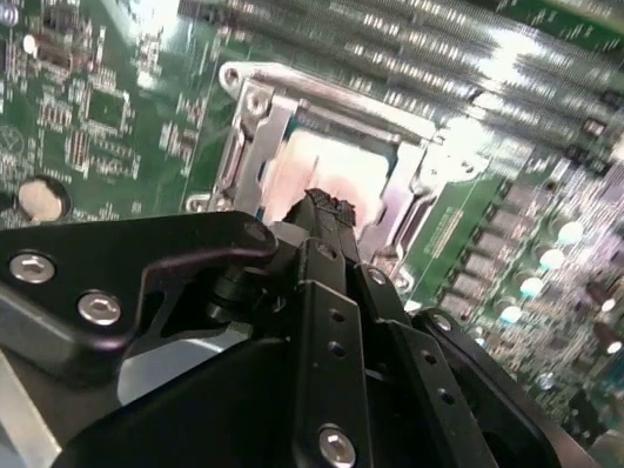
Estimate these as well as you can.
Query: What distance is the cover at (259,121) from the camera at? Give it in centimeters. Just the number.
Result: 17.3
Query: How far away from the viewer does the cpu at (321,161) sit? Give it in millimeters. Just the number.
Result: 175
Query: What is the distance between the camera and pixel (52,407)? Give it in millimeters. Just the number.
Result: 61
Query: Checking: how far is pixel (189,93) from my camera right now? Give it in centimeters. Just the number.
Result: 17.7
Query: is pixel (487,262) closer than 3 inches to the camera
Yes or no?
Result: no
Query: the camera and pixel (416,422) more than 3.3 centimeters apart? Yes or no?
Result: yes
